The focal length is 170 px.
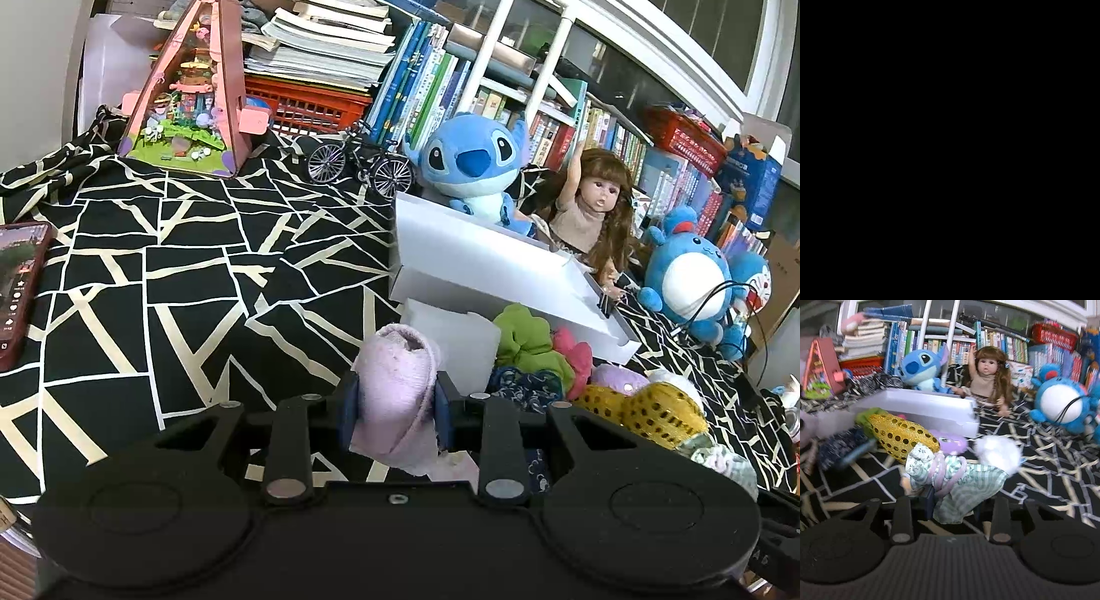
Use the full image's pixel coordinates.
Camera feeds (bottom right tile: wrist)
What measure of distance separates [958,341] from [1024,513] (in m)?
0.671

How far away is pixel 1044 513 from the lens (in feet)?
0.237

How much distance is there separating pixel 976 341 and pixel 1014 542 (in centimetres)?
68.8

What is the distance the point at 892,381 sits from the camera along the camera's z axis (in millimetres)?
591

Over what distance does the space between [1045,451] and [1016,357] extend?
479 millimetres

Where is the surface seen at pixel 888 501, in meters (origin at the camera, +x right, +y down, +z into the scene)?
(-0.071, 0.060, 0.183)

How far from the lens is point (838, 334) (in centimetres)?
56.8

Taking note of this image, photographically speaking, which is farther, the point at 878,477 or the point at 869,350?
the point at 869,350

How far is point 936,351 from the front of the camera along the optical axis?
59.7cm

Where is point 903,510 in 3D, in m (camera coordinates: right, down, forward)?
(-0.022, 0.029, 0.077)

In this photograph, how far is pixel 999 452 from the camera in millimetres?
251

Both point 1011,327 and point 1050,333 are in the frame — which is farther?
point 1011,327

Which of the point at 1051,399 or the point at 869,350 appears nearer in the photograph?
the point at 1051,399

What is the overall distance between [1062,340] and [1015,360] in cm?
25.6

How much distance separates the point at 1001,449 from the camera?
0.254 metres

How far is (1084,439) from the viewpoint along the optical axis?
0.450m

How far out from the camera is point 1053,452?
0.346 meters
